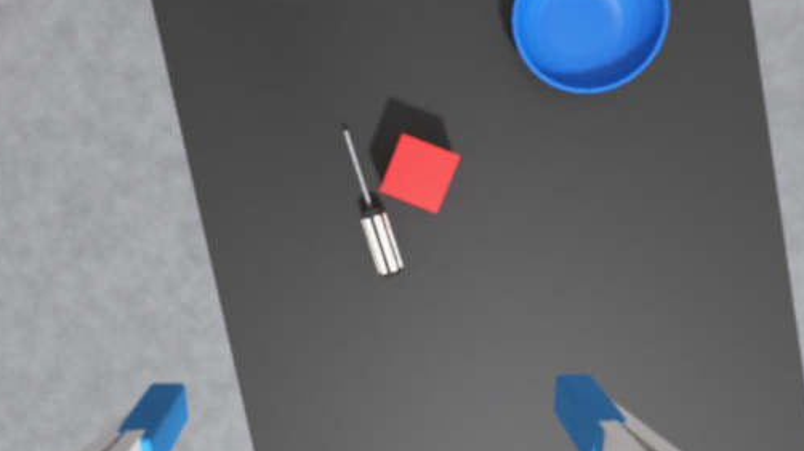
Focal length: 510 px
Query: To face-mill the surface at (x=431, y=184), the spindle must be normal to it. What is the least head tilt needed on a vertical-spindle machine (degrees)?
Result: 0 degrees
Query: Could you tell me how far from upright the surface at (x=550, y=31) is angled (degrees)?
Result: 90 degrees
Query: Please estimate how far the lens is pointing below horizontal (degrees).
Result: 83 degrees
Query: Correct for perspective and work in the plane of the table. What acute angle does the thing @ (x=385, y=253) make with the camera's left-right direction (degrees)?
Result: 72 degrees
